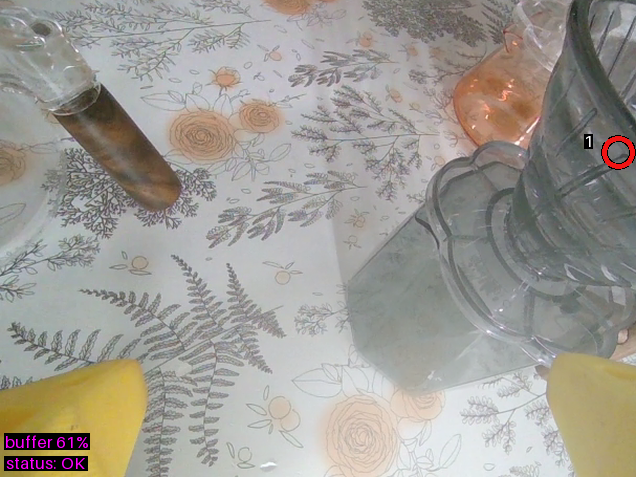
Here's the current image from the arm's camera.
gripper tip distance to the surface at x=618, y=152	7.6 centimetres
